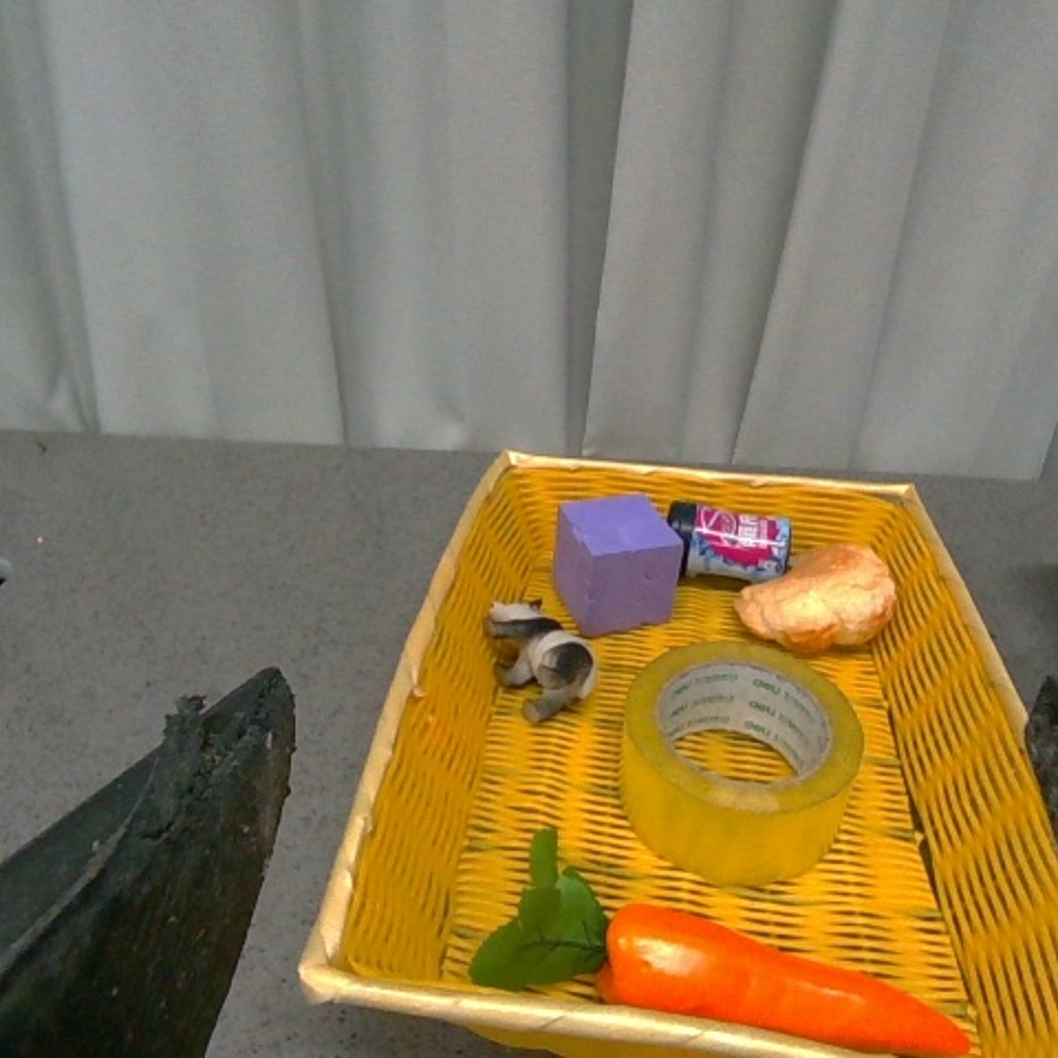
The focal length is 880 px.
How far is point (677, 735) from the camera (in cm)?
45.8
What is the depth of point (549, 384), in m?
0.700
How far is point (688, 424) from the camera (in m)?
0.724
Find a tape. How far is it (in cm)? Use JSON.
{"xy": [737, 832], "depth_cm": 37.1}
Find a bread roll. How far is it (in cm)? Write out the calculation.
Pixel: (834, 600)
Edge pixels: (798, 565), (843, 644)
Size in the image = sqrt((843 - 798)^2 + (644 - 565)^2) = 91 px
Actual size: about 5.1 cm
Depth = focal length * actual size / size in the image = 880 * 5.1 / 91 = 49.3 cm
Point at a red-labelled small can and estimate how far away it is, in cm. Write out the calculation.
Pixel: (737, 545)
Edge pixels: (726, 574), (730, 513)
Size in the image = sqrt((730 - 726)^2 + (574 - 513)^2) = 61 px
Actual size: about 3.9 cm
Depth = focal length * actual size / size in the image = 880 * 3.9 / 61 = 56.3 cm
